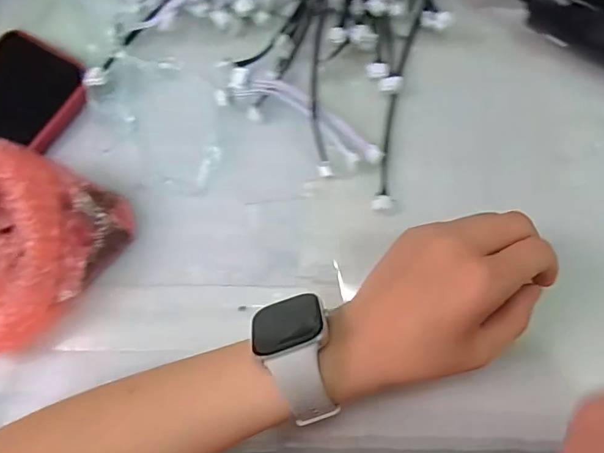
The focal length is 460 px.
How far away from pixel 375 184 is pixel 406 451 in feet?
0.553

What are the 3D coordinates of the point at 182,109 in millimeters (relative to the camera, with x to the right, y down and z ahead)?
(-79, -80, 334)

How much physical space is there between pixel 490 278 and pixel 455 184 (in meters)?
0.112

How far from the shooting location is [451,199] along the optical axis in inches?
12.20

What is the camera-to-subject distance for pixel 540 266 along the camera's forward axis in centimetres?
22.4

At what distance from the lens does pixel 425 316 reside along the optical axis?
22.1 cm

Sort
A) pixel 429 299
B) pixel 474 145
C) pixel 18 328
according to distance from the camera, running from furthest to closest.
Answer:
pixel 474 145, pixel 18 328, pixel 429 299

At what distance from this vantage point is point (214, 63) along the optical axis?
34.6 centimetres

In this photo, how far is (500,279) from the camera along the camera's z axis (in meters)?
0.216

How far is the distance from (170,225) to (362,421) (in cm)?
17.3

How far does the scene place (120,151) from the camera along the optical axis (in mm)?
340

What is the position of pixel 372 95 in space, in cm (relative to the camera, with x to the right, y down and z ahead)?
(5.2, -9.3, 33.3)

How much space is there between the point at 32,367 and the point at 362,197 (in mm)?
227

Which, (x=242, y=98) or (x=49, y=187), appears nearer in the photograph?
(x=49, y=187)

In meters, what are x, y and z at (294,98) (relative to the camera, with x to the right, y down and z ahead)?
(-0.003, -0.087, 0.325)

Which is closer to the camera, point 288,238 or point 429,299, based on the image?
point 429,299

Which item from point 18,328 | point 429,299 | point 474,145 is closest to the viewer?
point 429,299

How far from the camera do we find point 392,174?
0.312 meters

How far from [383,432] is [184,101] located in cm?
25.3

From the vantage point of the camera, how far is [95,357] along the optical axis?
0.295 m

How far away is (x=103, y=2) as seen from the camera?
14.82 inches

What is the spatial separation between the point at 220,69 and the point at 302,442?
255 mm

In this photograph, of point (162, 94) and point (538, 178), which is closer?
point (538, 178)
